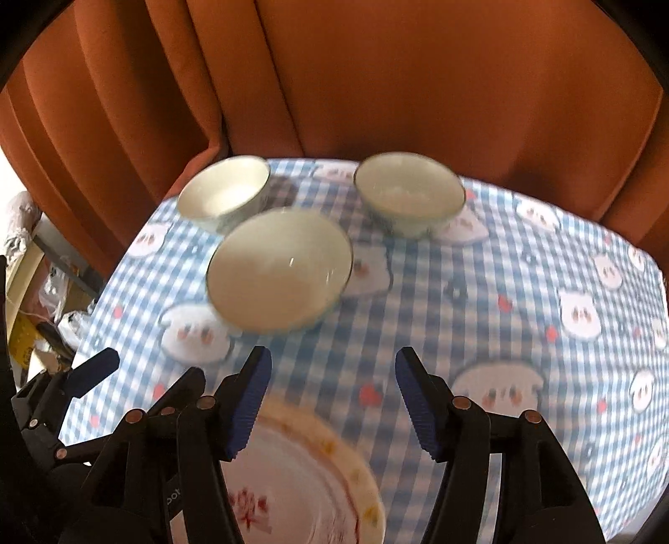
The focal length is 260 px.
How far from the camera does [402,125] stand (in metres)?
0.312

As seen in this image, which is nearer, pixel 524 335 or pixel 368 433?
pixel 368 433

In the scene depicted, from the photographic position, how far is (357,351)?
9.36 inches

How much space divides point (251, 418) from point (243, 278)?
0.578ft

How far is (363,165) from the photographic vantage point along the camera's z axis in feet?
0.897

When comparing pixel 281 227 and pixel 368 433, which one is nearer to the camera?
pixel 368 433

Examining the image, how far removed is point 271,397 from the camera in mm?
219

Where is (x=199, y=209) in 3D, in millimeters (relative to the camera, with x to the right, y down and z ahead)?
(-178, -104, 302)

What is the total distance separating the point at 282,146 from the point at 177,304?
301 mm

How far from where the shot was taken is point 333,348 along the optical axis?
0.241 m

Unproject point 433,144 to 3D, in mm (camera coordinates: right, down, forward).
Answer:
(154, -216, 326)

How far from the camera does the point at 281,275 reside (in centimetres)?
24.9

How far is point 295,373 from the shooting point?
9.04 inches

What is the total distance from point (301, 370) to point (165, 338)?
171 millimetres

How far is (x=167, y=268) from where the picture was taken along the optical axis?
0.308m

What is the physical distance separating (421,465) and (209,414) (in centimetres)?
19.9

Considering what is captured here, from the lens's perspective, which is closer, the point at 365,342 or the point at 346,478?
the point at 346,478
